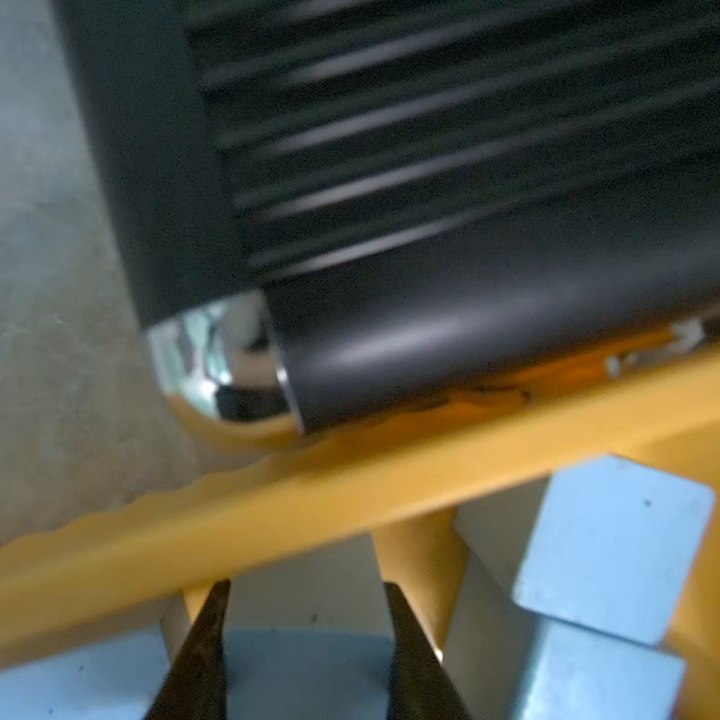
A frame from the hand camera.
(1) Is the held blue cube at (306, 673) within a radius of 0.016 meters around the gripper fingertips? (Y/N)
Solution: N.
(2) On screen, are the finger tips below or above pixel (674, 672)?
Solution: Above.
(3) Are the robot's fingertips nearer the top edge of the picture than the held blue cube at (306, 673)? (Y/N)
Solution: Y.
